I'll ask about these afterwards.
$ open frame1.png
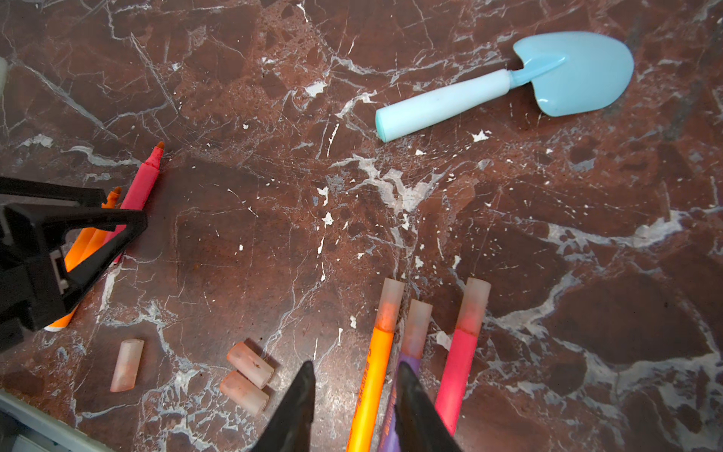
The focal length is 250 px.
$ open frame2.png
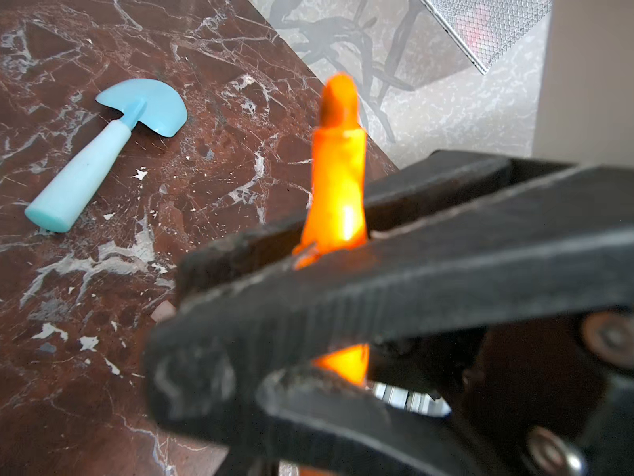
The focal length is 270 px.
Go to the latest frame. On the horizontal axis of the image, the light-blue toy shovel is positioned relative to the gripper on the left.
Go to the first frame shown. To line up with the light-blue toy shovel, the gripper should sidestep right.
